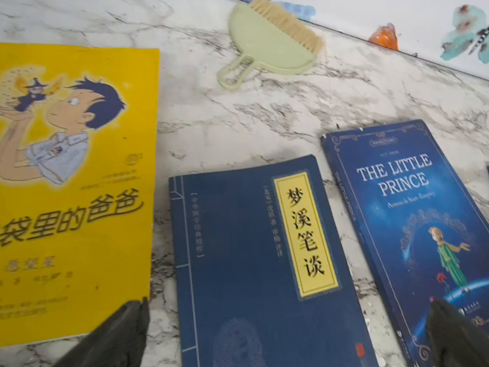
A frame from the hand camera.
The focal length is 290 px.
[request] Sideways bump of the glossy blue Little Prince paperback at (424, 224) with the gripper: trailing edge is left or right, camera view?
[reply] Left
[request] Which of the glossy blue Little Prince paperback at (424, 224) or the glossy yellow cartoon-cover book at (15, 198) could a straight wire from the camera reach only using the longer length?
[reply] The glossy blue Little Prince paperback
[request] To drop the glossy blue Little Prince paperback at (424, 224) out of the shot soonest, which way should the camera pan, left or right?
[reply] Left
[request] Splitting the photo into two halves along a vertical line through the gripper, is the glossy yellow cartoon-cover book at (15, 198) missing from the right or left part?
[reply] Right
